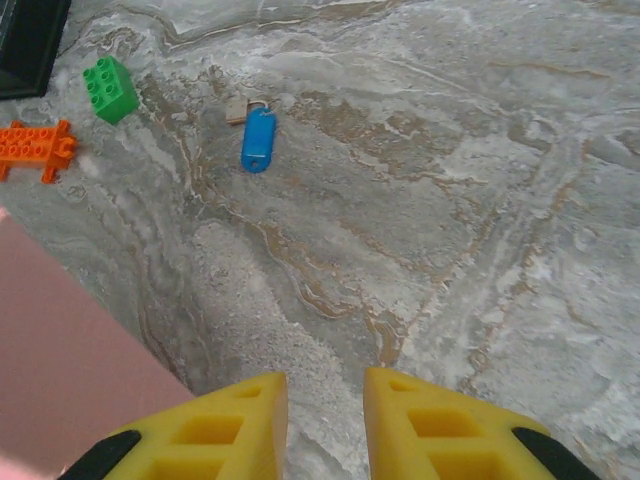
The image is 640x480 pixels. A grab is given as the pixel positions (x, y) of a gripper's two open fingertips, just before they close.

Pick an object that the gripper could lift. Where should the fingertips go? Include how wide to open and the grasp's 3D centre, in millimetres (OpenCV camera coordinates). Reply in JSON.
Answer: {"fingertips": [[90, 120], [140, 66]], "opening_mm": 66, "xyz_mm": [-181, -130, 340]}

